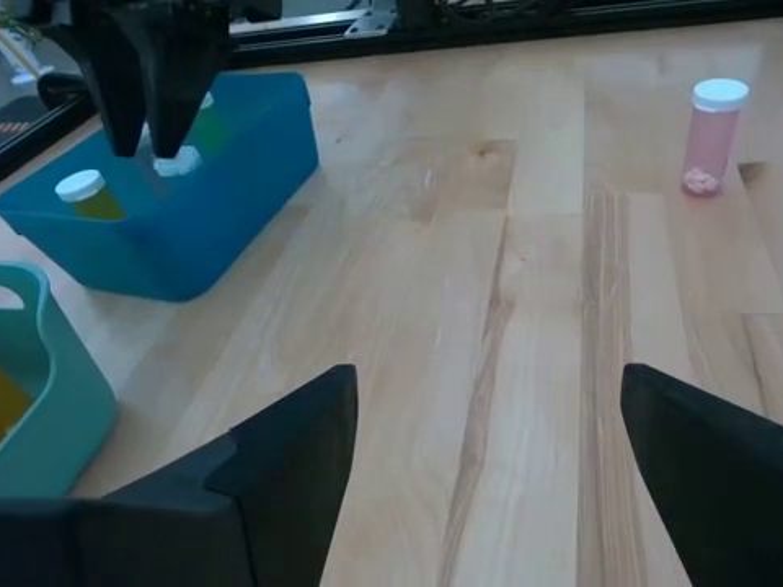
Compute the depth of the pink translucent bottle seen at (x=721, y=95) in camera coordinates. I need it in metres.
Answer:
0.273 m.
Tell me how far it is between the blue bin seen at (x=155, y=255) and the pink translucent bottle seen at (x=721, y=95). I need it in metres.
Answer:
0.314 m.
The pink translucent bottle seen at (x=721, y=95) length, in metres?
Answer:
0.065 m.
